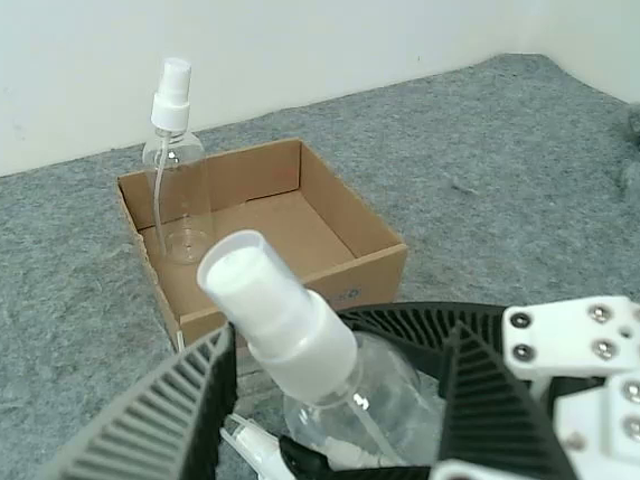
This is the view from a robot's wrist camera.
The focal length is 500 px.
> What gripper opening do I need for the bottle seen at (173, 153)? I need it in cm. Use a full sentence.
In reality, the bottle seen at (173, 153) is 4.1 cm wide.
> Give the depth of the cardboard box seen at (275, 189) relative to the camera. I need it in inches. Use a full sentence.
In this image, the depth of the cardboard box seen at (275, 189) is roughly 17.7 in.
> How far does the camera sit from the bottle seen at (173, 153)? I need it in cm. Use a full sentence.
Measured from the camera, the bottle seen at (173, 153) is 33.7 cm away.
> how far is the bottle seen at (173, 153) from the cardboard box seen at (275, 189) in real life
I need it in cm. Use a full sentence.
distance from the cardboard box seen at (275, 189) to the bottle seen at (173, 153) is roughly 13.2 cm
